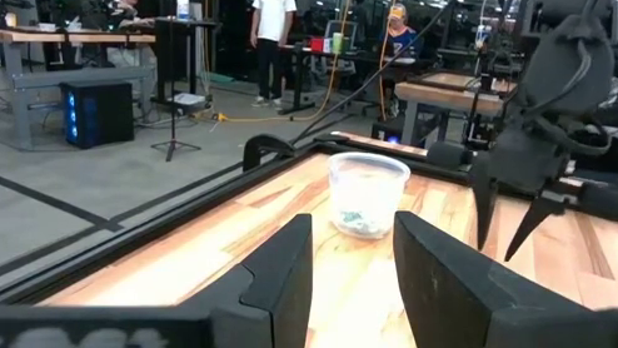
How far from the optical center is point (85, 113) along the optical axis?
2.974 metres

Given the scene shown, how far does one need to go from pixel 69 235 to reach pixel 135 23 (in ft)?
6.539

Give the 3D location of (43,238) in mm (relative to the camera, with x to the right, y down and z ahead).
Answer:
(-1242, 301, 1928)

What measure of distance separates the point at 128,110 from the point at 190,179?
38.35 inches

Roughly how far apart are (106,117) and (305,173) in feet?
9.426

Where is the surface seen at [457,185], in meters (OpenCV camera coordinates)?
(0.265, 0.021, 0.716)

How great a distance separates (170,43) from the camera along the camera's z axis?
340.0 cm

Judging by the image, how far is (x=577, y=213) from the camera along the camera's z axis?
647 millimetres

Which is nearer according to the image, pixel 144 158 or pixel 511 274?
pixel 511 274

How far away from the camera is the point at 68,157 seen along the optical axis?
9.597 feet

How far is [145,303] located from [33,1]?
3264 mm

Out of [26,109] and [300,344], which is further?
[26,109]

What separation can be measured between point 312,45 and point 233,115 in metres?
1.095

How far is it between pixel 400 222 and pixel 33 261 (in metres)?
2.077

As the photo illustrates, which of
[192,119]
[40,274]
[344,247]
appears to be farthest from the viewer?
[192,119]

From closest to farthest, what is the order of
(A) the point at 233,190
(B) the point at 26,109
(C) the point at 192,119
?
(A) the point at 233,190
(B) the point at 26,109
(C) the point at 192,119

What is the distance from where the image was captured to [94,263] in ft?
1.341

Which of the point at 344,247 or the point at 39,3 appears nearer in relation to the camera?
the point at 344,247

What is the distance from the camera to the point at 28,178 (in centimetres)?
253.5

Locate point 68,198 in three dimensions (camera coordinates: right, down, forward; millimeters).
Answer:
(-1362, 137, 2326)

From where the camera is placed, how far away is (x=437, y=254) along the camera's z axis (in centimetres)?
7.9

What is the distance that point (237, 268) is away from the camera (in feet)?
0.244

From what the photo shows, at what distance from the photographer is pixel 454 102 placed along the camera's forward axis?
1604mm
